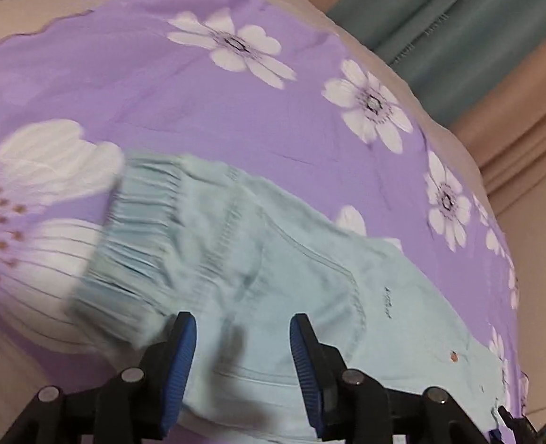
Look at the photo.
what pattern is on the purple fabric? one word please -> floral
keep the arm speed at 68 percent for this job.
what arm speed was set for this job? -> the arm speed was set to 68 percent.
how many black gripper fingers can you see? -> there are two black gripper fingers.
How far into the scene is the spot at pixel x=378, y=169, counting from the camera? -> 19.0in
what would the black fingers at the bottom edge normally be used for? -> gripping and picking things up
